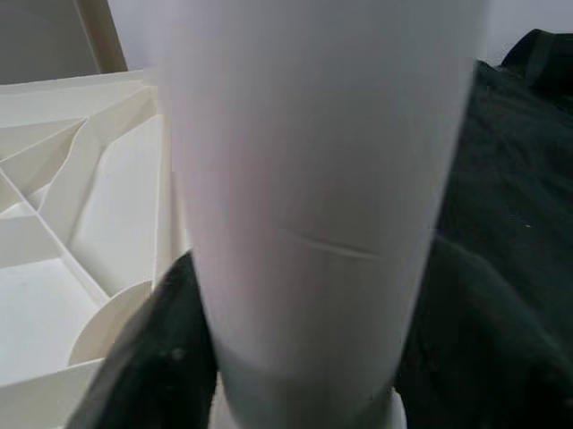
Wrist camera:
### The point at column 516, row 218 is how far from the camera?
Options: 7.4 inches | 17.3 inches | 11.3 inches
7.4 inches

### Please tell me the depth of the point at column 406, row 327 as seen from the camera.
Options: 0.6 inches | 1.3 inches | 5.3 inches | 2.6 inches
2.6 inches

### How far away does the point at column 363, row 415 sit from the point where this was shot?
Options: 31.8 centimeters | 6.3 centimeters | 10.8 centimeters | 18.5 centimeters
6.3 centimeters

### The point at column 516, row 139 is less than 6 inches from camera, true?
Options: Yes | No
No

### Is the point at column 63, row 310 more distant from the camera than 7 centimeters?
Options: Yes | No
Yes

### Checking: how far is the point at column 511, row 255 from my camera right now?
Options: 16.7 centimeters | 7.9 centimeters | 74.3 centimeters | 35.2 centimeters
16.7 centimeters

